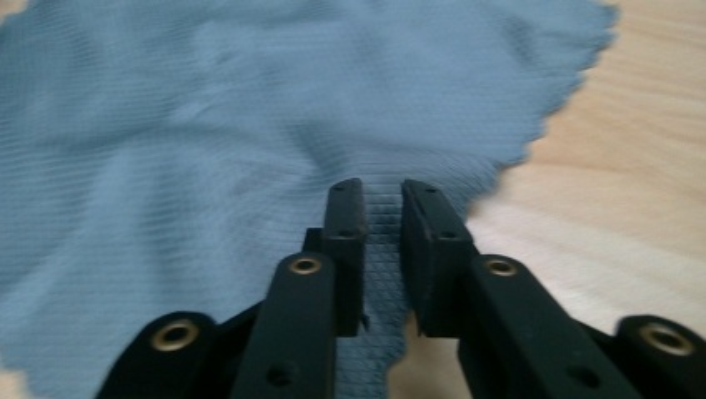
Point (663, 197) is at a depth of 0.111 metres.
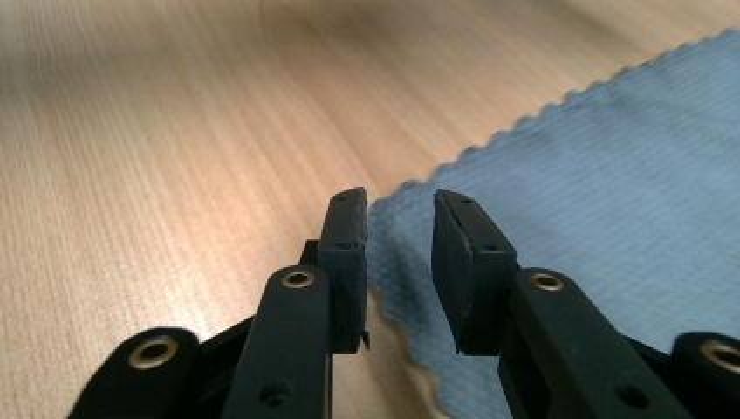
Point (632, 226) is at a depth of 0.124 metres.
